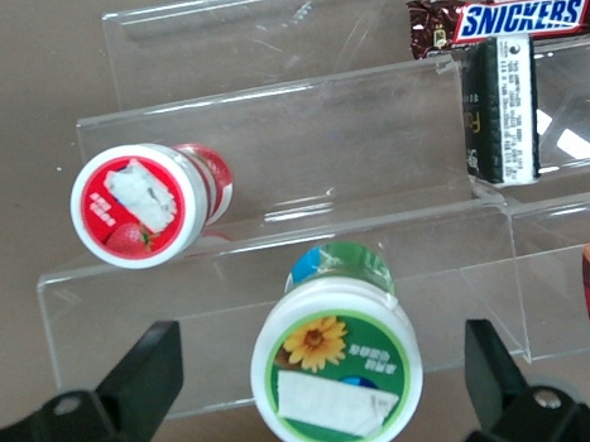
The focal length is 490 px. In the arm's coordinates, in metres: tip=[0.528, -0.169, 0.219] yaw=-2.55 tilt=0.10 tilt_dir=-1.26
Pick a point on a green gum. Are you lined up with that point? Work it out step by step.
Green gum: pixel (336, 365)
Going straight down, the gripper lands at: (325, 325)
Gap right in the image ≈ 0.004 m
Gap up in the image ≈ -0.011 m
Image right, in the arm's axes = (cos(yaw), sin(yaw)) = (cos(-2.55), sin(-2.55)) = (-0.830, -0.558)
Image up, in the arm's axes = (-sin(yaw), cos(yaw)) = (0.558, -0.830)
Move = gap right * image right + gap up * image up = 0.004 * (-0.830, -0.558) + (-0.011) * (0.558, -0.830) = (-0.009, 0.007) m
Target = tip + move = (0.528, -0.169) + (-0.009, 0.007) = (0.519, -0.162) m
Length of the move = sqrt((-0.009)^2 + 0.007^2) = 0.011 m
Lined up (within 0.02 m)? 0.011 < 0.02, so yes
